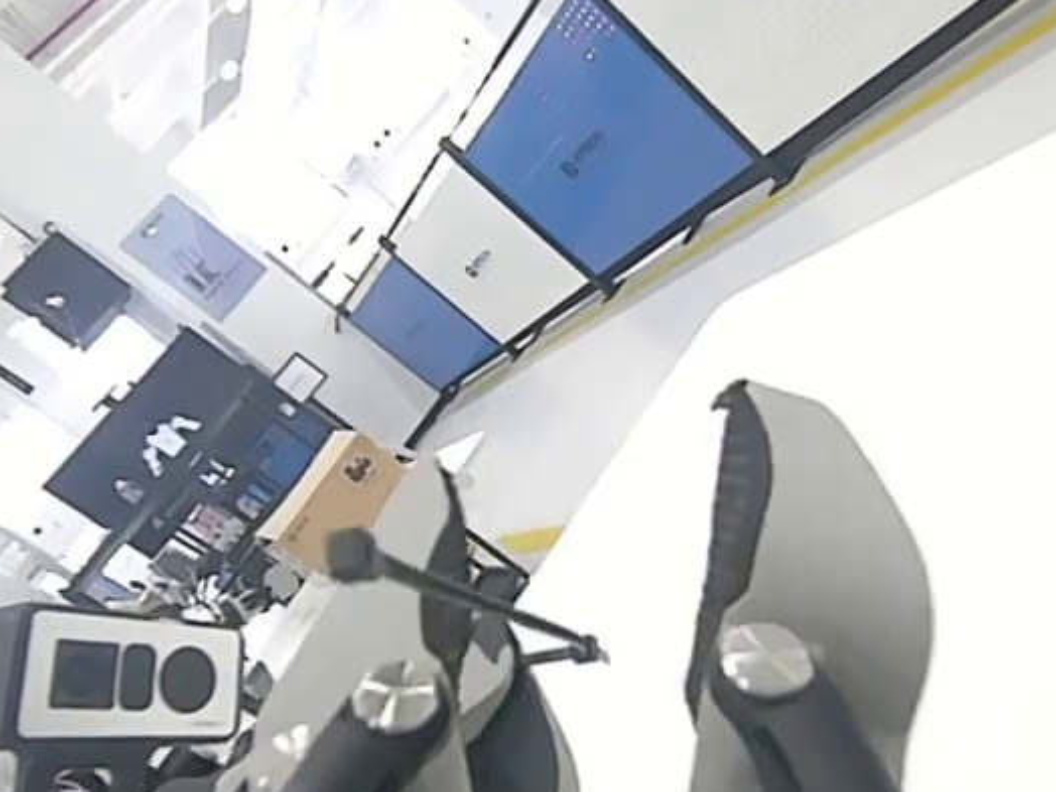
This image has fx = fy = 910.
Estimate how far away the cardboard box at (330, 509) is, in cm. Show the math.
Real span: about 26.0 cm
Edges: (293, 559), (379, 445)
Span in the image = sqrt((379 - 293)^2 + (559 - 445)^2) = 143 px
Depth = focal length * real span / span in the image = 910 * 26.0 / 143 = 165.5 cm
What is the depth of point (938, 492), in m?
0.366
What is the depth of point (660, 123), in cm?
291.0
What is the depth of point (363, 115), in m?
5.315
